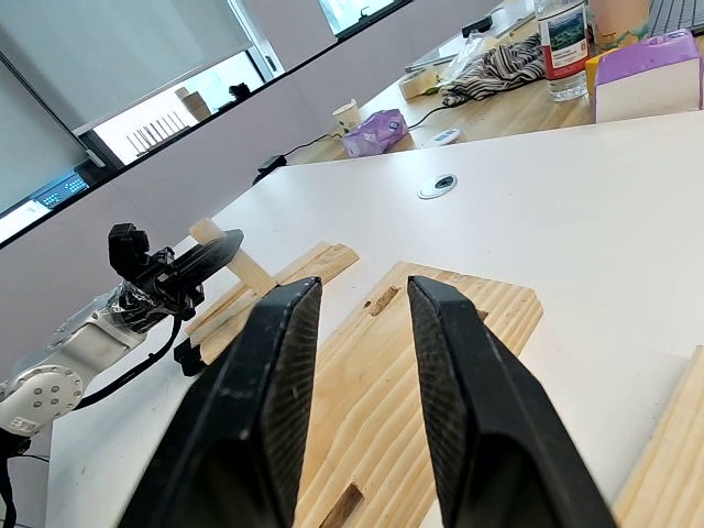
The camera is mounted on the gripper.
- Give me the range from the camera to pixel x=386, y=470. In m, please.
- 0.176 meters.
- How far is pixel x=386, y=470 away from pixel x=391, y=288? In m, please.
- 0.150 meters.
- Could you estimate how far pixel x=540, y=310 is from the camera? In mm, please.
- 236 millimeters.
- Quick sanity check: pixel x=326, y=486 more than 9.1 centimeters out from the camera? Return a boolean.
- True
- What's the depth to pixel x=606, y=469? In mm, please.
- 161 millimeters.
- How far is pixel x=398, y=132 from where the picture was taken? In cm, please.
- 74.2 centimeters.
